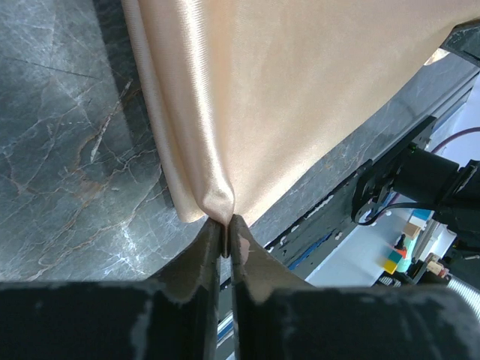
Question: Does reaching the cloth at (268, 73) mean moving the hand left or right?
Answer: right

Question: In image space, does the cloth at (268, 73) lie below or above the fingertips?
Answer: above

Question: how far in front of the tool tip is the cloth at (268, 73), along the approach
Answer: 5.9 centimetres

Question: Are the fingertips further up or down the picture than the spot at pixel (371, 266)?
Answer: up

